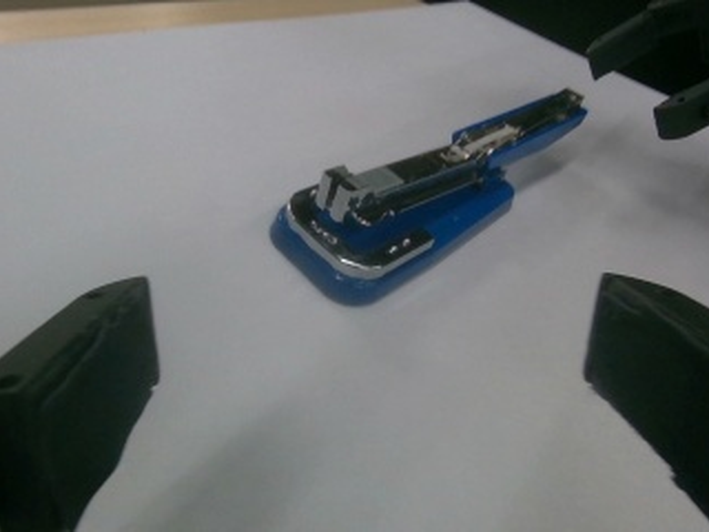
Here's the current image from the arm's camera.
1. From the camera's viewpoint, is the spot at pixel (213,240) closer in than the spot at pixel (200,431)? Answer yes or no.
no
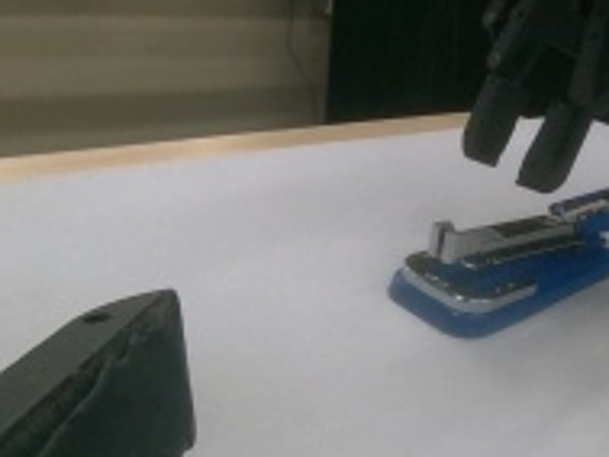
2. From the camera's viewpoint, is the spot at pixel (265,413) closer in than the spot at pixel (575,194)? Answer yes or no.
yes
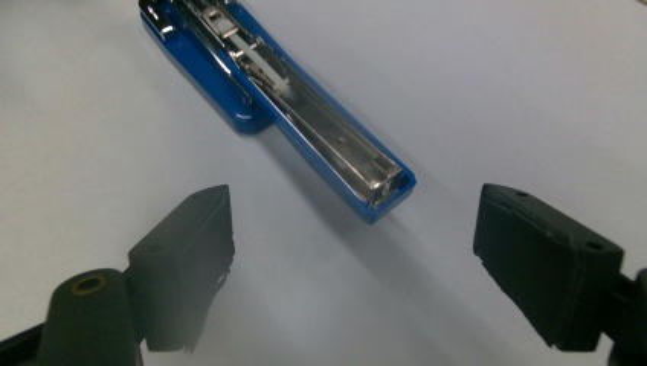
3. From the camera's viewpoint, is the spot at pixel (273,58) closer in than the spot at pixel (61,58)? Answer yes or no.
yes
